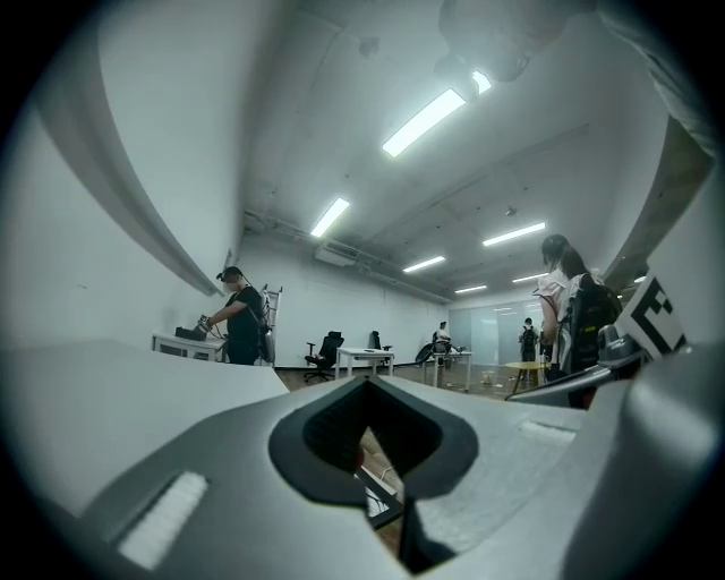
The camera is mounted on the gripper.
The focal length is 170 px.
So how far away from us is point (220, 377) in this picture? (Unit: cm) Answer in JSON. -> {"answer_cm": 55.7}
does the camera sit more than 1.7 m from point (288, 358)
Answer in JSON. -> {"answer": true}
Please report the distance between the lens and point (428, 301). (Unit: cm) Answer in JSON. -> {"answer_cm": 655.4}
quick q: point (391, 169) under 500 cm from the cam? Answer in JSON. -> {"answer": true}
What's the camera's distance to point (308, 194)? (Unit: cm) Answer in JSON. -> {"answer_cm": 271.7}
